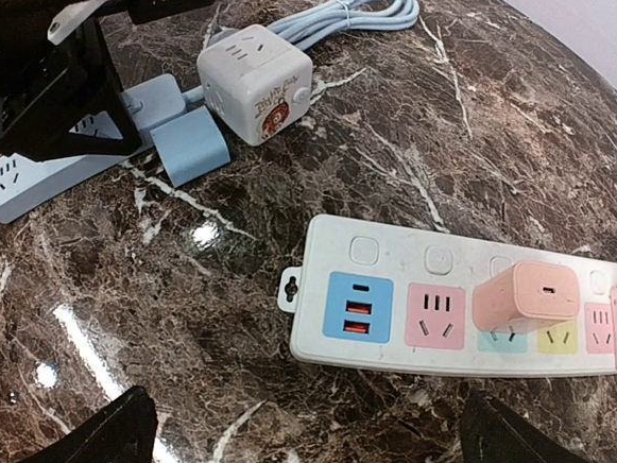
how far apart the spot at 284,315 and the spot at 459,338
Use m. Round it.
0.10 metres
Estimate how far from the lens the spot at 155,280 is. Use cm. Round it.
21 centimetres
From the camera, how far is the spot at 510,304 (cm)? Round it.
14 centimetres
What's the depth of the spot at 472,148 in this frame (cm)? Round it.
26 centimetres
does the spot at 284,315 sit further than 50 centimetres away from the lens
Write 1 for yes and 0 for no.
0
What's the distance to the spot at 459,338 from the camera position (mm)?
174 millimetres
